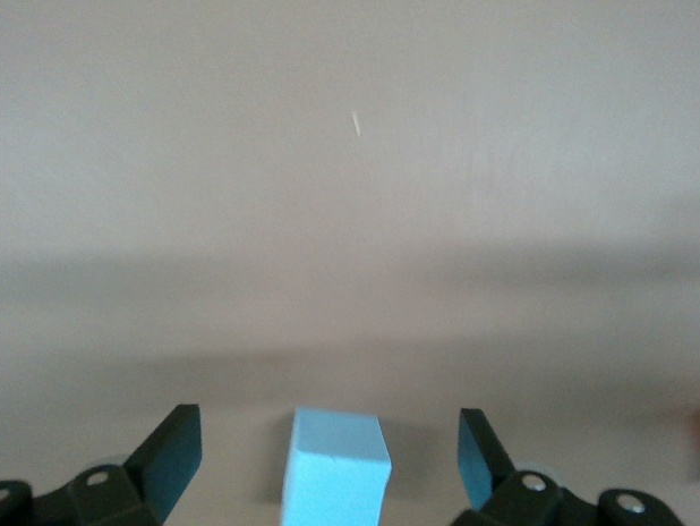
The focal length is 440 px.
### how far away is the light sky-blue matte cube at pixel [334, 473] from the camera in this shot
8.5 inches

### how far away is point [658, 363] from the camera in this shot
12.8 inches

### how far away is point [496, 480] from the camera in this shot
4.4 inches

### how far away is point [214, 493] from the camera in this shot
11.9 inches

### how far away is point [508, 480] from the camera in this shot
4.3 inches

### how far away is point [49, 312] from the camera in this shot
11.0 inches

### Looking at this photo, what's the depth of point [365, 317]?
11.8 inches

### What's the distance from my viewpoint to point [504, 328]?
12.3 inches

